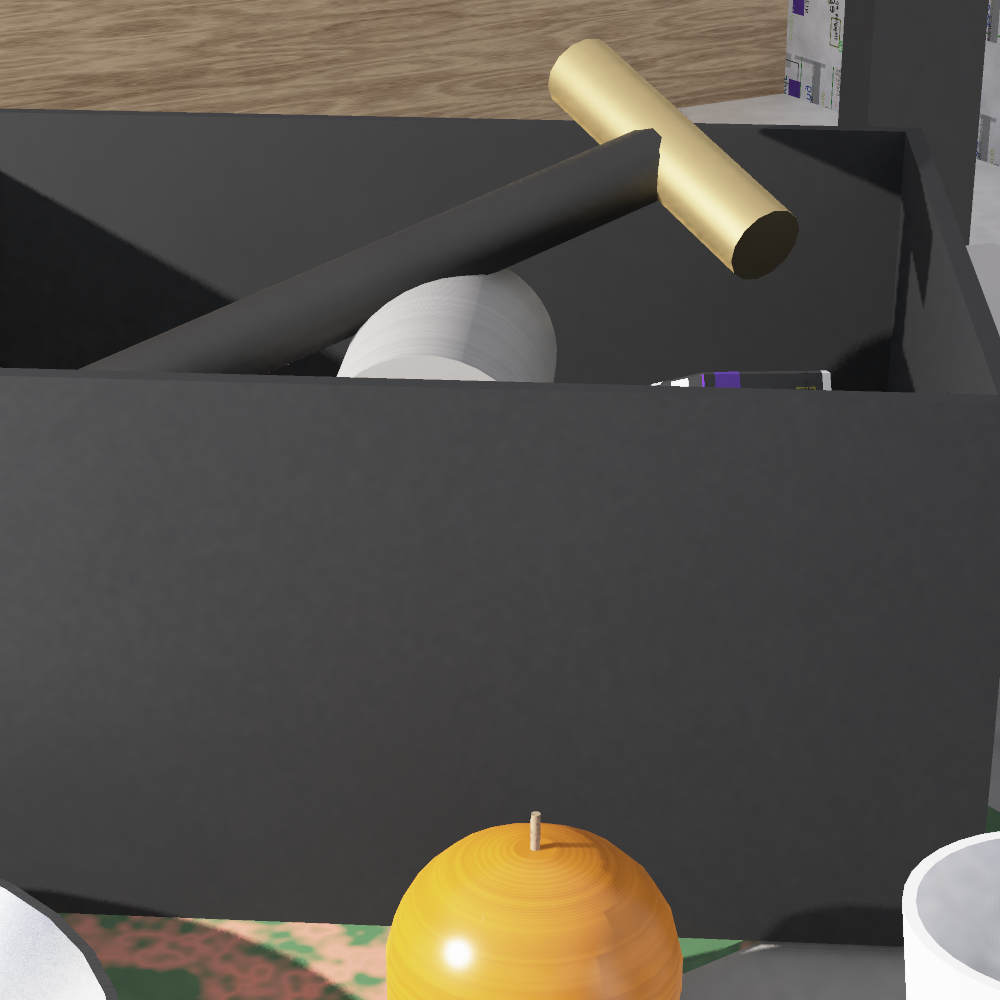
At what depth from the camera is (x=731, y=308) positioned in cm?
96.1

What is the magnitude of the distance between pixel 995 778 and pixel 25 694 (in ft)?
1.06

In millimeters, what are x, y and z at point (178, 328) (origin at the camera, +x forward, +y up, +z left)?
(770, 53, 100)

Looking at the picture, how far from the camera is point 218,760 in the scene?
0.72 m

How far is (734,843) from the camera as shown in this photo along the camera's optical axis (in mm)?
716

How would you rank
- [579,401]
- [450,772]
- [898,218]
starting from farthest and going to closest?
[898,218], [450,772], [579,401]

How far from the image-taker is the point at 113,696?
2.332ft

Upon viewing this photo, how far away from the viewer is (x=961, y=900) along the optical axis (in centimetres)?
58.0

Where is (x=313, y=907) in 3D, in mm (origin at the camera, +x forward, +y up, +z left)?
(733, -121, 55)

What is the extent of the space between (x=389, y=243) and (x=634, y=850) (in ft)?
0.69

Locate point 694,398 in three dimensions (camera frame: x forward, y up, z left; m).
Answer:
(0.665, 0.027, -0.052)

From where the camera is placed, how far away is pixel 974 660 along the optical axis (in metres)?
0.69

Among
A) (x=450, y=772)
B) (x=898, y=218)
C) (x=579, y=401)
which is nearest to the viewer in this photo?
(x=579, y=401)

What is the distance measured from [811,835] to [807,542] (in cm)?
9.2

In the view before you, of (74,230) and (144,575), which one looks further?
(74,230)

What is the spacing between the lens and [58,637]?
705mm

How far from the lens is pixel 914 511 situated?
673 mm

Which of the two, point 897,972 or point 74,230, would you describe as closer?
point 897,972

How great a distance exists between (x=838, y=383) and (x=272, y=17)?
3734 mm

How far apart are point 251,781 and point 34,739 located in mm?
64

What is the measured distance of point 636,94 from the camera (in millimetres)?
836

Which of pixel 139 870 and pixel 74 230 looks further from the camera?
pixel 74 230

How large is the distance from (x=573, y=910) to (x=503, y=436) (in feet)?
0.43
